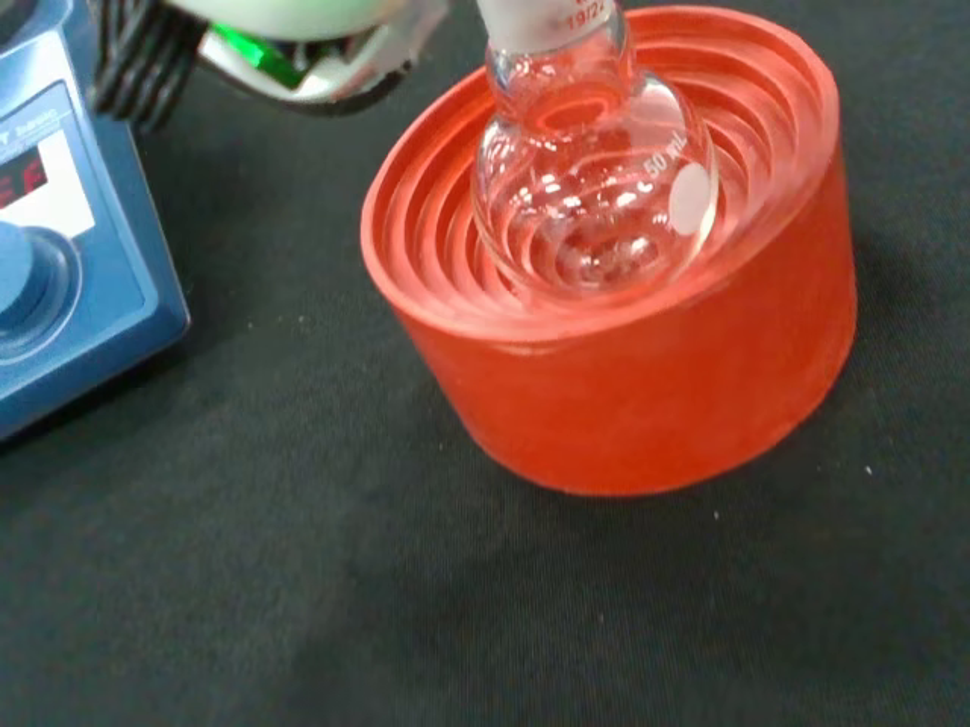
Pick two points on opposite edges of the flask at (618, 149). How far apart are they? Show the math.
Actual size ~ 4.5 cm
Edges: (478, 149), (714, 149)
Apparent size = 714 - 478 = 236 px
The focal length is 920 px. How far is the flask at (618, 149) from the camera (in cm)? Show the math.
Distance = focal length * actual size / apparent size = 920 * 4.5 / 236 = 17.5 cm
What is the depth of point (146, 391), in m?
0.26
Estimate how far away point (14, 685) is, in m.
0.21
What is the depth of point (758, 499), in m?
0.18
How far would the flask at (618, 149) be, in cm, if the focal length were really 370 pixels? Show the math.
Distance = focal length * actual size / apparent size = 370 * 4.5 / 236 = 7.1 cm
